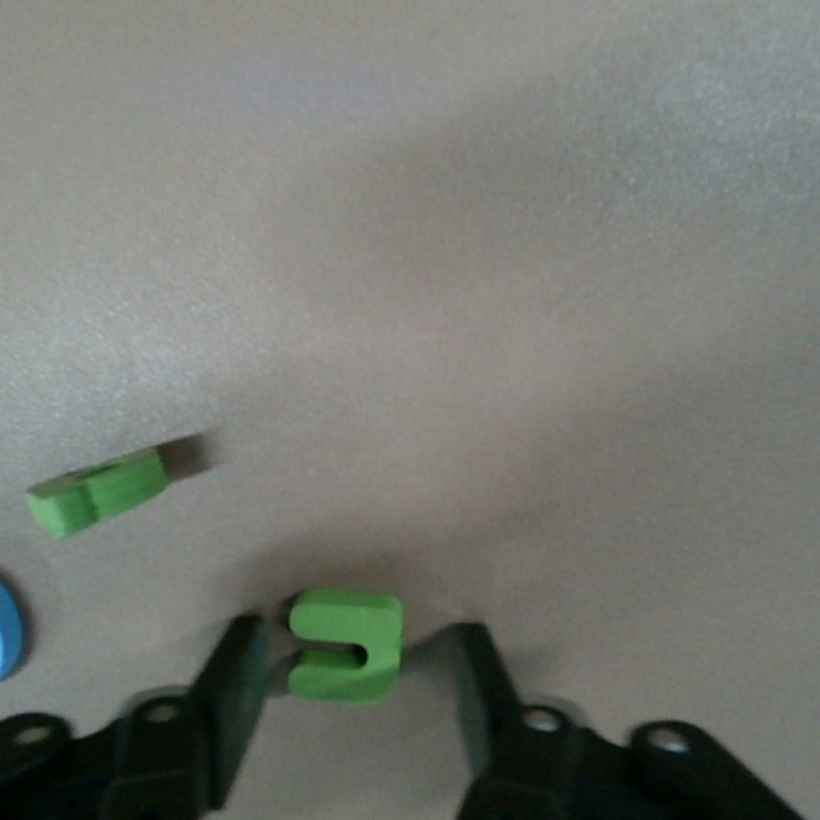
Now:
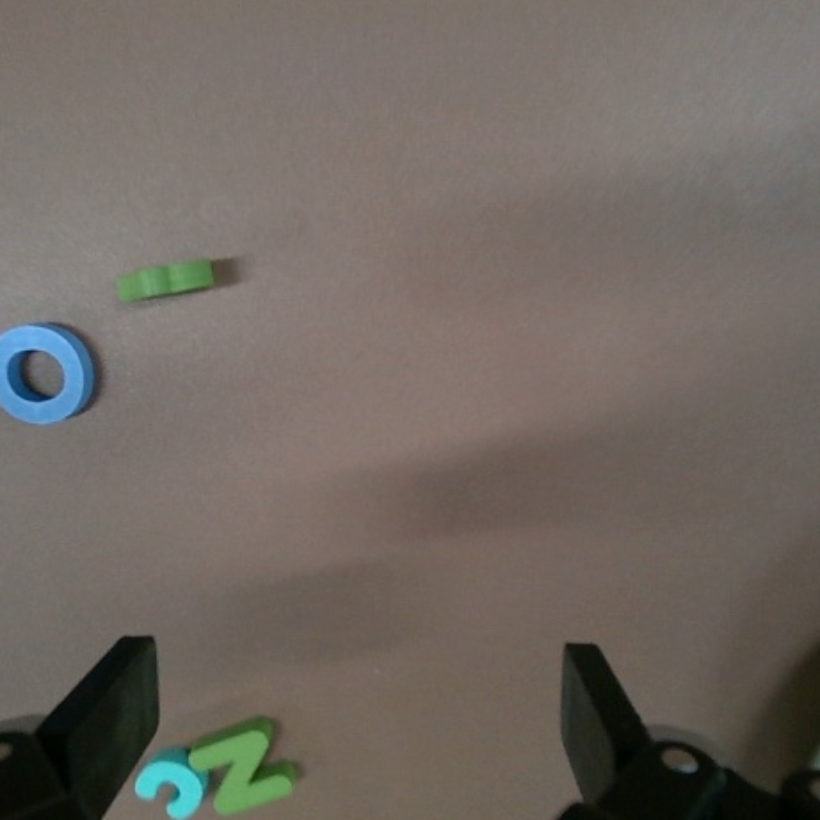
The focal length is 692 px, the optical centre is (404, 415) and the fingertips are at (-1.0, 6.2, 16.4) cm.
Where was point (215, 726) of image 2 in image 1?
out of view
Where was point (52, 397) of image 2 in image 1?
out of view
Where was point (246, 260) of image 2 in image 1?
[213, 434]
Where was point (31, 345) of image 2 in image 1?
out of view
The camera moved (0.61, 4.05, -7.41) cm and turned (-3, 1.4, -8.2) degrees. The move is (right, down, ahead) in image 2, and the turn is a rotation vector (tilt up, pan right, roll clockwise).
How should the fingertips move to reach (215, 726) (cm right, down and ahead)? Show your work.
Match in image 1: out of view, so can't triangulate
Estimated depth ≈ 26.5 cm
Right of the camera = (x - centre x) × depth / focal length = (215 - 404) × 26.5 / 692 = -7.2 cm
Down from the camera = (y - centre y) × depth / focal length = (726 - 415) × 26.5 / 692 = 11.9 cm
From the fingertips = (right, down, depth) - fingertips = (-7.2, 11.9, 26.5) - (-1.0, 6.2, 16.4) = (-6.2, 5.7, 10.1) cm
Between the fingers? no
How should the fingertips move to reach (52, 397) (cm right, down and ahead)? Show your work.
Match in image 1: out of view, so can't triangulate
Estimated depth ≈ 23.7 cm
Right of the camera = (x - centre x) × depth / focal length = (52 - 404) × 23.7 / 692 = -12.1 cm
Down from the camera = (y - centre y) × depth / focal length = (397 - 415) × 23.7 / 692 = -0.6 cm
From the fingertips = (right, down, depth) - fingertips = (-12.1, -0.6, 23.7) - (-1.0, 6.2, 16.4) = (-11.1, -6.8, 7.3) cm
Between the fingers? no
